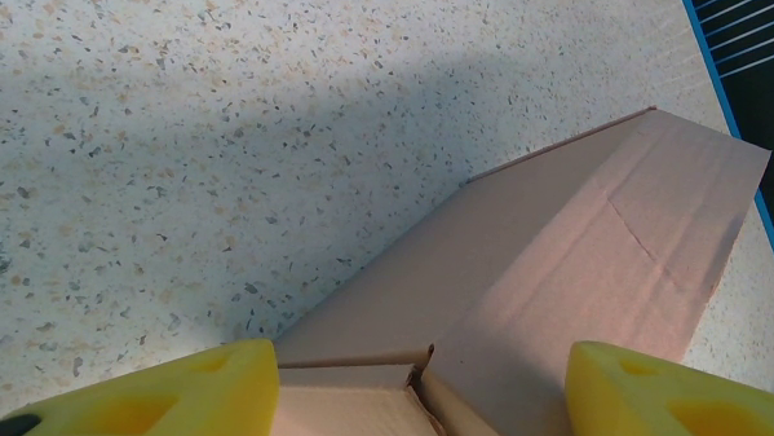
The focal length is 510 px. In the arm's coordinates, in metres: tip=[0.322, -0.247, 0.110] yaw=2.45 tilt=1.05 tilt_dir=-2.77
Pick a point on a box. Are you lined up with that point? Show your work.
Box: pixel (582, 247)
Going straight down, the gripper lands at: (417, 366)
Error right in the image: about 0.046 m
Error up in the image: about 0.029 m
Image right, in the arm's axes = (cos(yaw), sin(yaw)) = (cos(2.45), sin(2.45)) = (-0.770, 0.638)
Image up, in the arm's axes = (-sin(yaw), cos(yaw)) = (-0.638, -0.770)
Move = error right * image right + error up * image up = 0.046 * (-0.770, 0.638) + 0.029 * (-0.638, -0.770) = (-0.054, 0.007) m
Target = tip + move = (0.322, -0.247) + (-0.054, 0.007) = (0.268, -0.240) m
Length of the move = sqrt((-0.054)^2 + 0.007^2) = 0.054 m
Lined up (within 0.02 m)? 0.054 >= 0.02, so no
